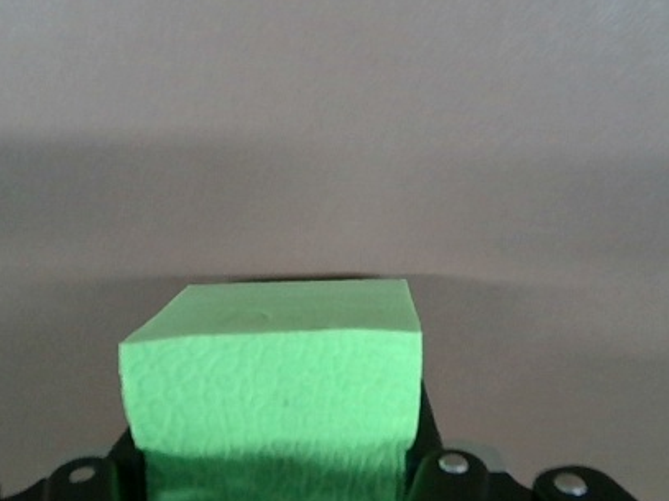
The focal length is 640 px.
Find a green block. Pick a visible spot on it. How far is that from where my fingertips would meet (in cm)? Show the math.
Where the fingertips would meet: pixel (290, 403), depth ≈ 16.4 cm
Green block: pixel (272, 395), depth ≈ 11.8 cm
Ahead = object depth − fingertip depth = 11.8 − 16.4 = -4.6 cm
Right of the fingertips ≈ -0.1 cm
Down from the fingertips ≈ -1.8 cm
Distance = √(ahead² + right² + down²) = √((-4.6)² + (-0.1)² + (-1.8)²) = 4.9 cm
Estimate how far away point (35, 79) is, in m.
0.185
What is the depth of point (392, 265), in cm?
19.3
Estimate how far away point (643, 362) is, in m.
0.198
